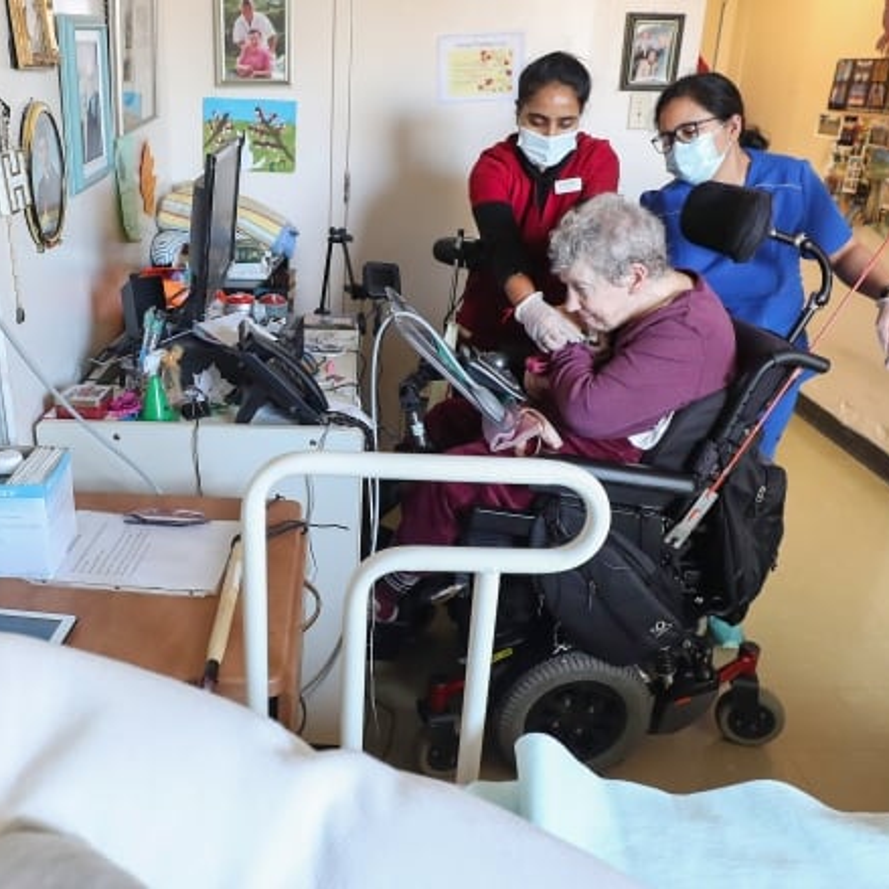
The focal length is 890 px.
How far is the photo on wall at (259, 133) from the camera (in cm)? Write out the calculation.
Endpoints: (202, 134), (296, 134)
Real size ~ 29.9 cm
Size in the image = 296 - 202 = 94 px
Depth = focal length * real size / size in the image = 890 * 29.9 / 94 = 283.1 cm
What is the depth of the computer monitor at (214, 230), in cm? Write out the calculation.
Endpoints: (221, 145), (203, 320)
Real size ~ 35.5 cm
Size in the image = sqrt((221 - 203)**2 + (320 - 145)**2) = 176 px
Depth = focal length * real size / size in the image = 890 * 35.5 / 176 = 179.5 cm
